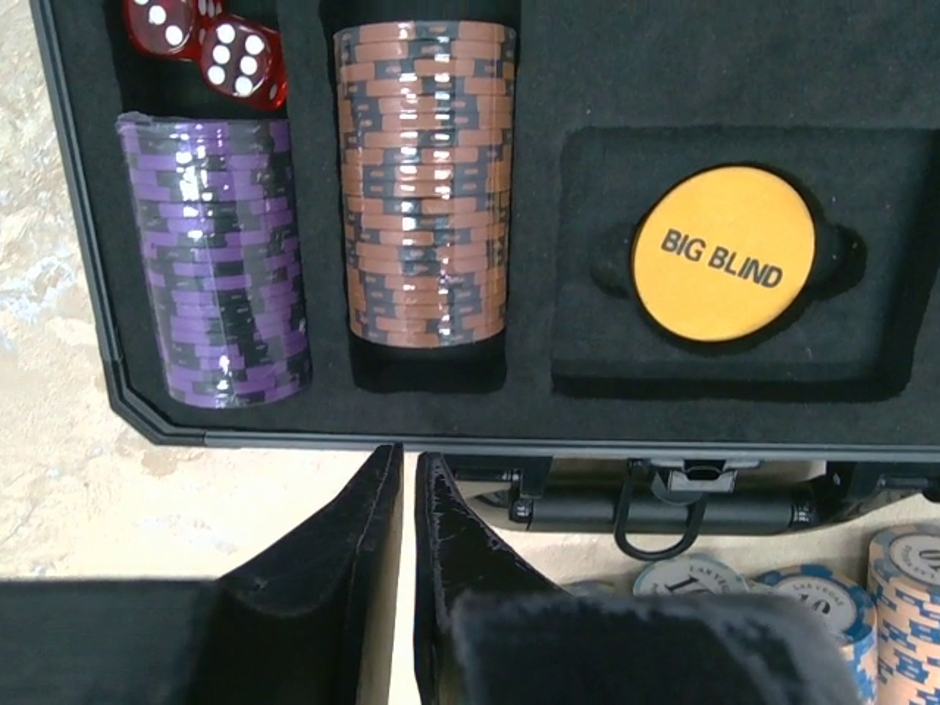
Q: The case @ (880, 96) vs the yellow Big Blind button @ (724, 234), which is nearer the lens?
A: the case
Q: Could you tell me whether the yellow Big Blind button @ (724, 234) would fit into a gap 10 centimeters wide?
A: yep
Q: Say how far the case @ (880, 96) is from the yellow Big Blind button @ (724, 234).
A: about 44 millimeters
